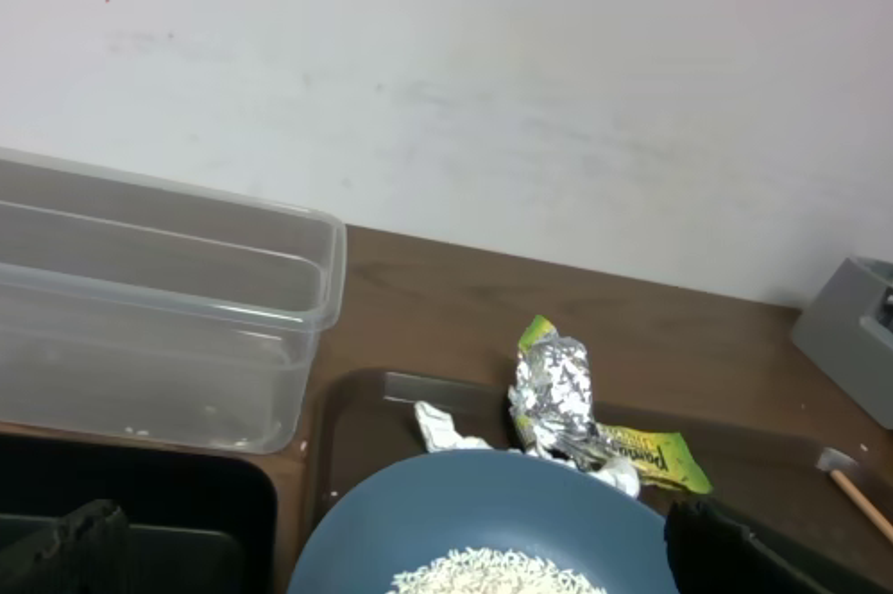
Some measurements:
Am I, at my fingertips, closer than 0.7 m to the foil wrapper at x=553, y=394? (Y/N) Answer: Y
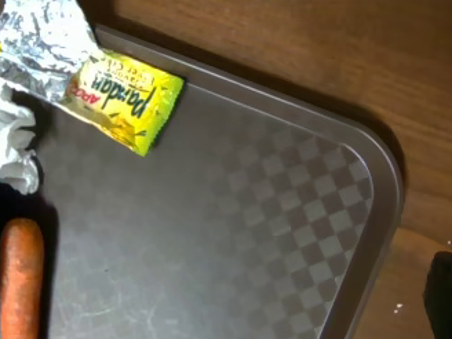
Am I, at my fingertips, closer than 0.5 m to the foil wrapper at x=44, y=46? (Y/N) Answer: Y
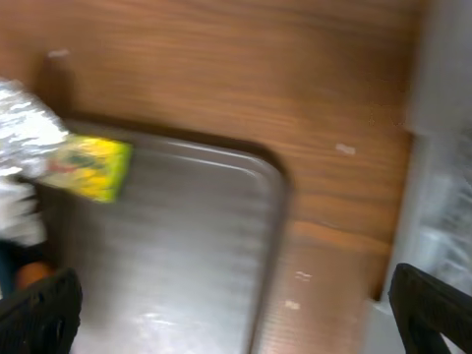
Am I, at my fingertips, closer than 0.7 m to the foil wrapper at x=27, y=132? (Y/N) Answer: Y
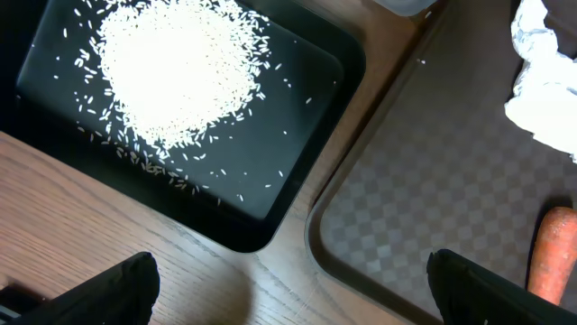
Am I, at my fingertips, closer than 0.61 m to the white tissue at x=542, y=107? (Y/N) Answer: Y
